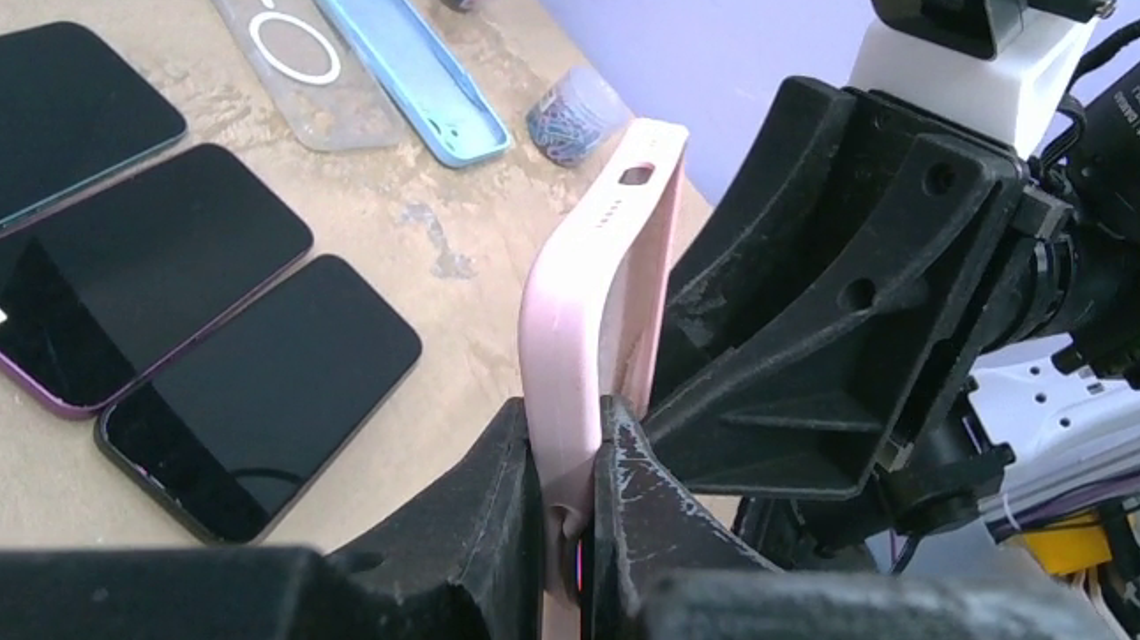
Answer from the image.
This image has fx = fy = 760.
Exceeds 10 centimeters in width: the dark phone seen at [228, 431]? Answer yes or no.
No.
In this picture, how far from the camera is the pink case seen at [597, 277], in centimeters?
10.7
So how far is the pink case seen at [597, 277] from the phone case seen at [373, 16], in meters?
0.479
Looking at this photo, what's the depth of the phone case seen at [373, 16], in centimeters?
51.9
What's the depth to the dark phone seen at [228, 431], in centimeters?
29.5
